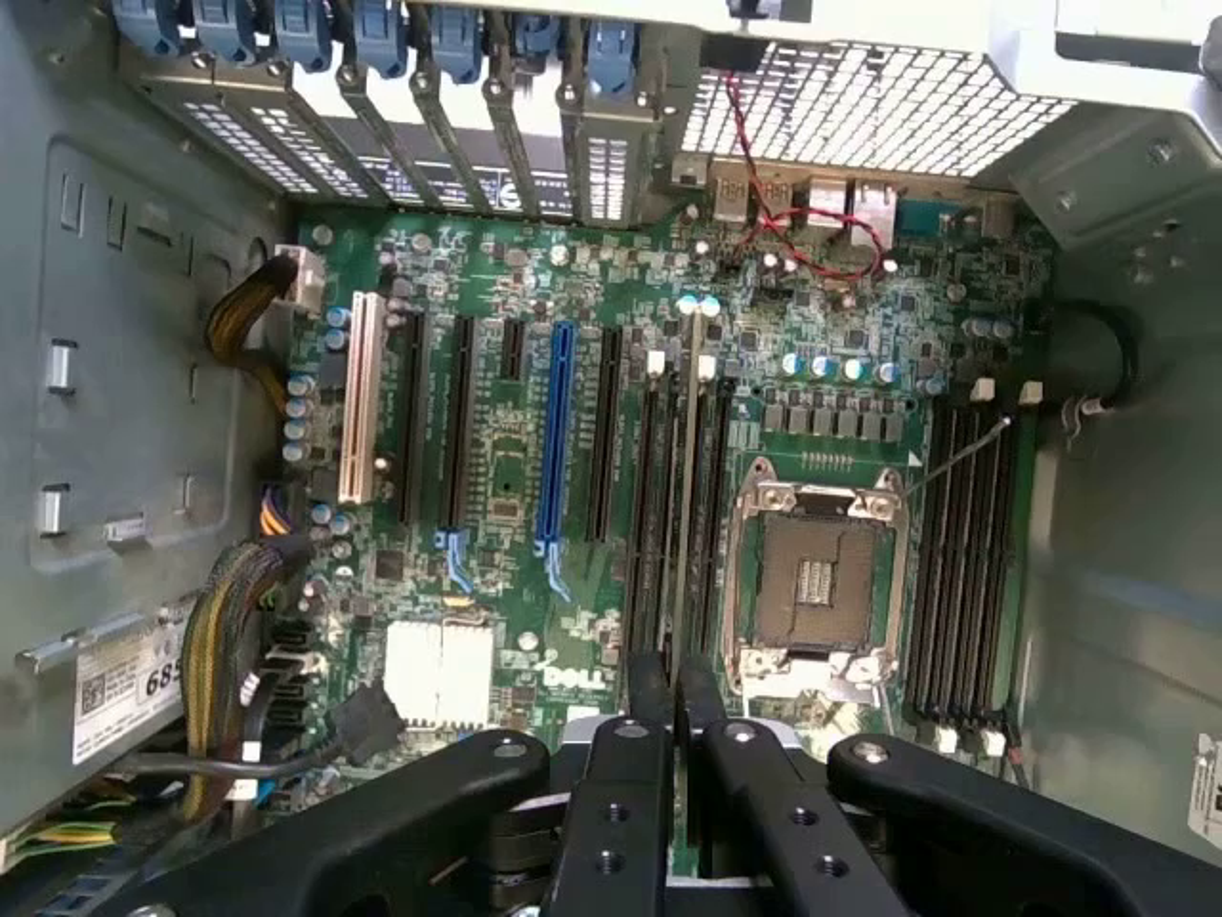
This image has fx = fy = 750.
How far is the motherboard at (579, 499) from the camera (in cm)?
32.5
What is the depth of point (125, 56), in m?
0.206
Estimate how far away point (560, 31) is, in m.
0.200
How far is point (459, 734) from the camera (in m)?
0.326
